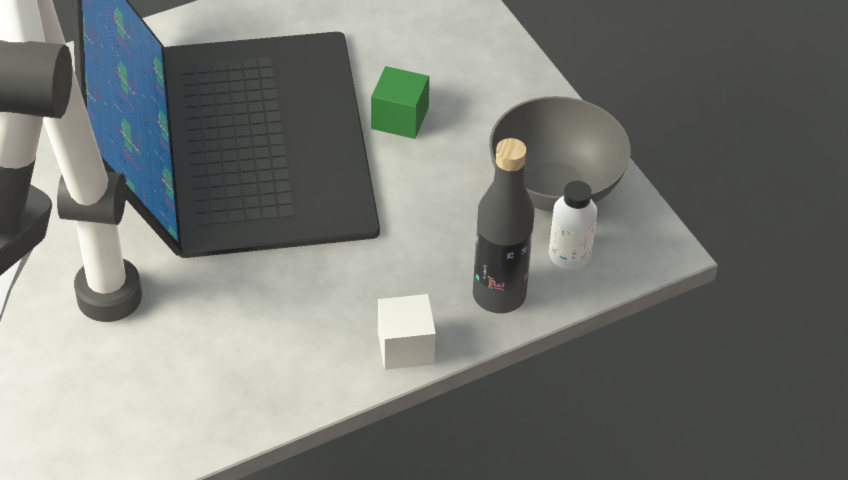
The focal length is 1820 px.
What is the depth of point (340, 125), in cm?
217.4
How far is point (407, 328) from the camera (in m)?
1.923
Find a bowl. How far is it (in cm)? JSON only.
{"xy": [564, 147], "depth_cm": 215.8}
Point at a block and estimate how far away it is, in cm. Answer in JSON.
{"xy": [406, 331], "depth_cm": 192.0}
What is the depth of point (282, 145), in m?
2.149
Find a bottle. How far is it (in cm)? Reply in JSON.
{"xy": [573, 227], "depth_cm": 199.7}
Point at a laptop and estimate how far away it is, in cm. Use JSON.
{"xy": [227, 134], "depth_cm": 215.9}
